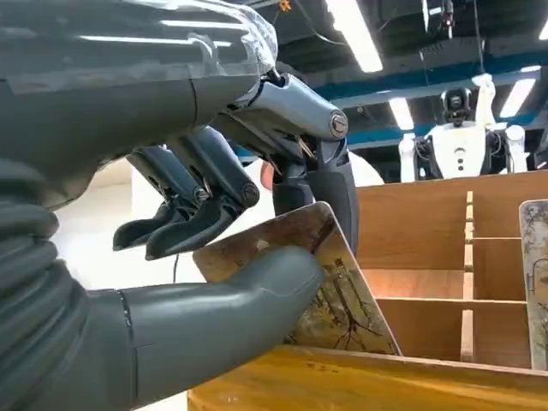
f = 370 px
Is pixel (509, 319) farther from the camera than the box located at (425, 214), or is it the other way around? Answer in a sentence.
The box located at (425, 214) is farther.
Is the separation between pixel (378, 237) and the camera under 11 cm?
No
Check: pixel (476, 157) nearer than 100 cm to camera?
No
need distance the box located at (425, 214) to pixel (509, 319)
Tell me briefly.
Close to 13.2 cm.
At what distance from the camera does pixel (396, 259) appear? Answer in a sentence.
That's 25.9 cm.
